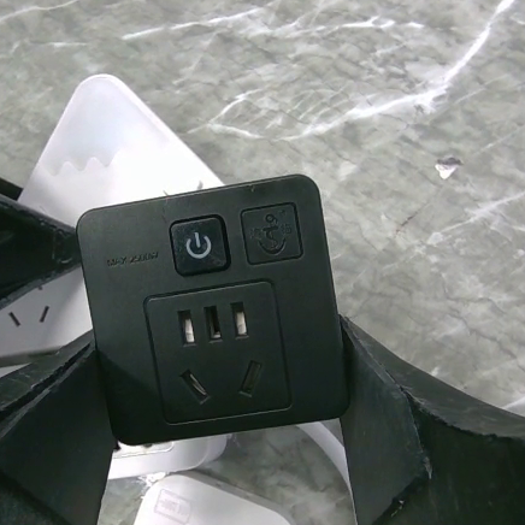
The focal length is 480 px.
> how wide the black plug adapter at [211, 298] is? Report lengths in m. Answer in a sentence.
The real width of the black plug adapter at [211, 298] is roughly 0.058 metres.
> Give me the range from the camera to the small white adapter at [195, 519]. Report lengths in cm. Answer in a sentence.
Seen from the camera, the small white adapter at [195, 519] lies at a depth of 18.2 centimetres.
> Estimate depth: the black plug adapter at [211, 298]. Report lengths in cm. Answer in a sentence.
The black plug adapter at [211, 298] sits 11.3 centimetres from the camera.
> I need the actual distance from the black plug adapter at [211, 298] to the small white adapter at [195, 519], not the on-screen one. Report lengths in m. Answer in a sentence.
The distance separating the black plug adapter at [211, 298] and the small white adapter at [195, 519] is roughly 0.113 metres.
